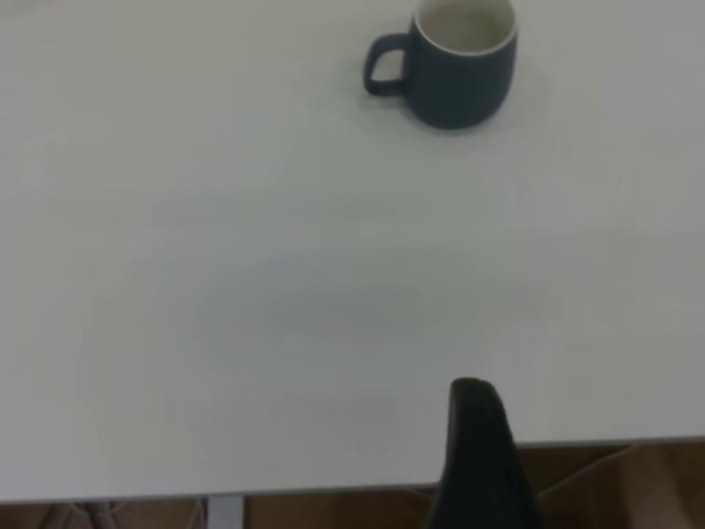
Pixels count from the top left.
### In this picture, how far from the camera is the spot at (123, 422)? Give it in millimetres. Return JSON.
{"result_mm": 475}

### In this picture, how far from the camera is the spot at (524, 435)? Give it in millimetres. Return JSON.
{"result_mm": 471}

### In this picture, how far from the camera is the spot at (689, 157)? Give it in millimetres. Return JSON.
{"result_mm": 570}

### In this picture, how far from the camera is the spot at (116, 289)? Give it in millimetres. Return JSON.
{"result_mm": 517}

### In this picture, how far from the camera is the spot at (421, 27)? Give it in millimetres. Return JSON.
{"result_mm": 544}

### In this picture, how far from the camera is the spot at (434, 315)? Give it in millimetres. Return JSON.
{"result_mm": 508}

